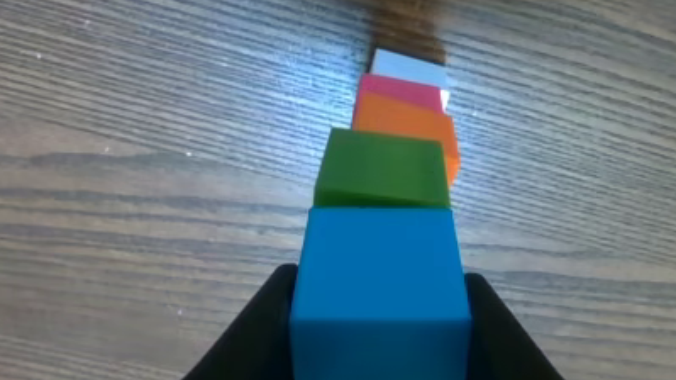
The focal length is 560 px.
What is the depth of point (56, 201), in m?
0.23
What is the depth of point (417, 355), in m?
0.08
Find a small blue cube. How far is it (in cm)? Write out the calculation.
Position in the image: (382, 307)
Endpoints: (290, 318), (470, 318)
Span in the image = 470 - 290 = 180 px
Physical span ≈ 2.5 cm
Distance from the camera = focal length × physical span / span in the image = 560 × 2.5 / 180 = 7.8 cm
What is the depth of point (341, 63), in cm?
20.0
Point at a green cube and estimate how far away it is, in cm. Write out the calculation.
Position in the image: (382, 172)
Endpoints: (321, 167), (445, 169)
Span in the image = √((445 - 321)² + (169 - 167)²) = 124 px
Physical span ≈ 2.4 cm
Distance from the camera = focal length × physical span / span in the image = 560 × 2.4 / 124 = 10.8 cm
